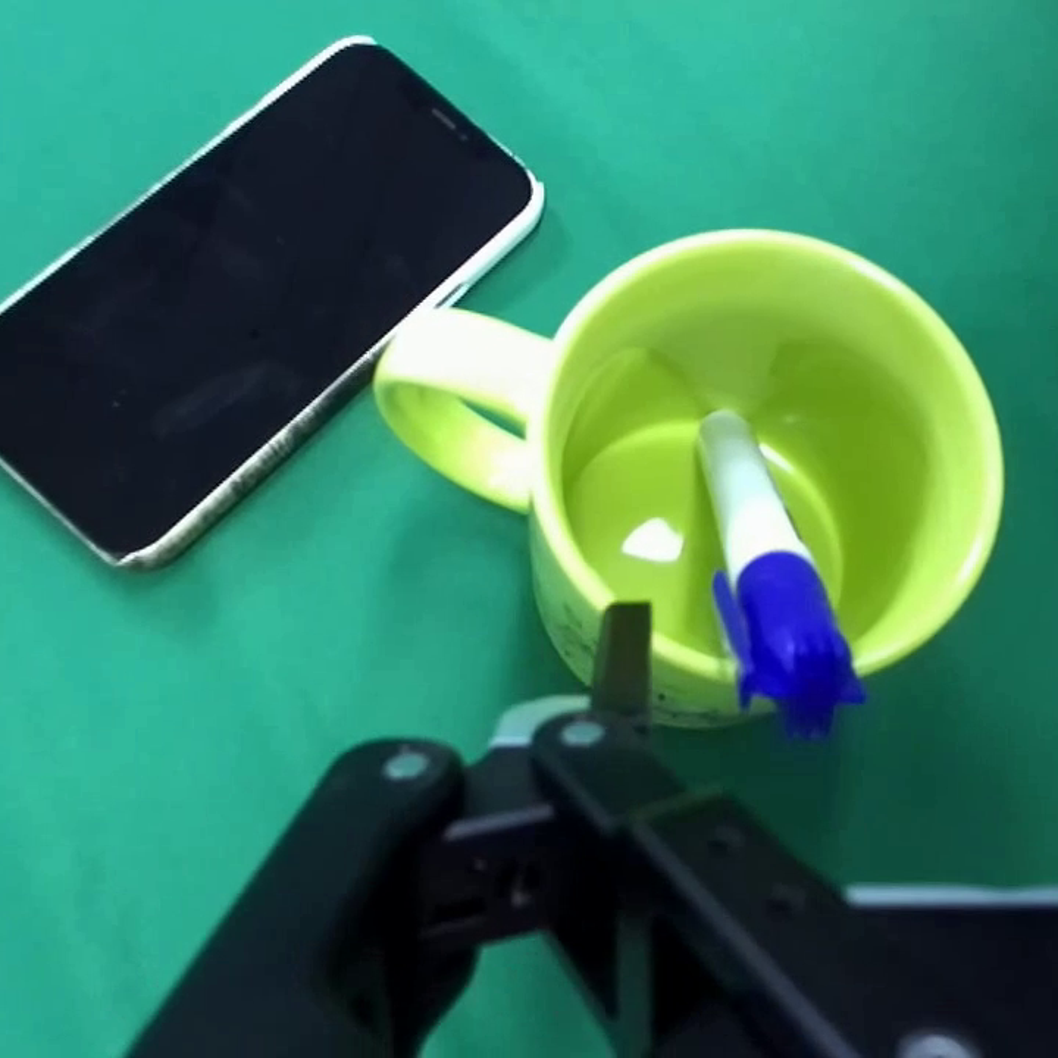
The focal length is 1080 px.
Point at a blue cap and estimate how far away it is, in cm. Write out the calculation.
Pixel: (789, 648)
Edges: (739, 663), (839, 630)
Span in pixels = √((839 - 739)² + (663 - 630)²) = 105 px
Real span ≈ 1.6 cm
Depth = focal length × real span / span in pixels = 1080 × 1.6 / 105 = 16.5 cm
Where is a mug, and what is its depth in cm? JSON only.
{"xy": [757, 325], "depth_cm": 22.4}
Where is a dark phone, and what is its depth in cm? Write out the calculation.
Pixel: (150, 376)
Edges: (25, 484), (448, 104)
Span in pixels = √((448 - 25)² + (484 - 104)²) = 569 px
Real span ≈ 14.6 cm
Depth = focal length × real span / span in pixels = 1080 × 14.6 / 569 = 27.7 cm
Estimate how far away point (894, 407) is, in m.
0.222
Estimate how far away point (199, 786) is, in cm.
25.0
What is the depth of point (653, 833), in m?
0.095
